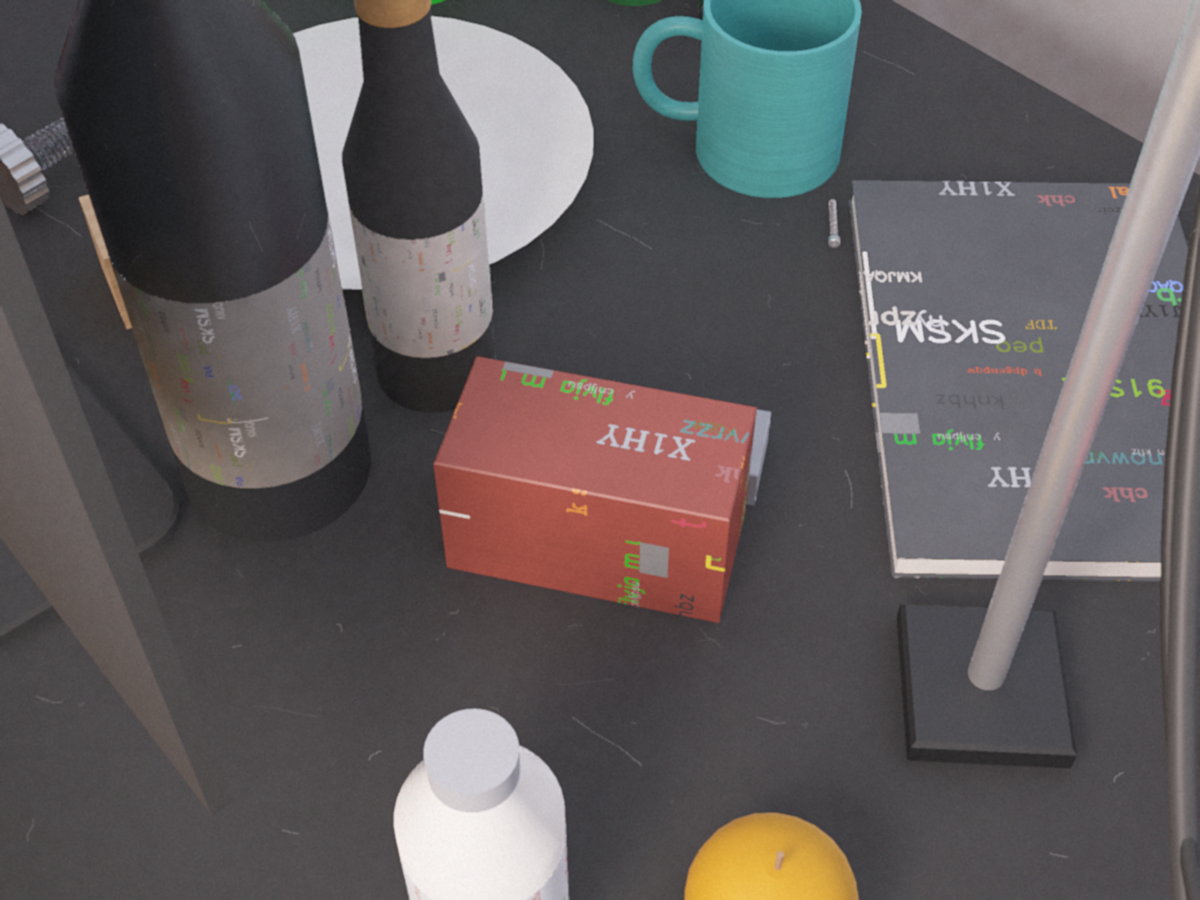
the mug at pixel <762, 93> distance to camera	828 mm
distance from the box at pixel <595, 487> to pixel <328, 29>	413 mm
the bottle at pixel <481, 817> depth (from camera)	512 mm
nearest pick (the bolt at pixel <833, 225>, the box at pixel <595, 487>)	The box
the bolt at pixel <833, 225> ↔ the mug at pixel <762, 93> distance	82 mm
pixel <441, 58> depth	937 mm
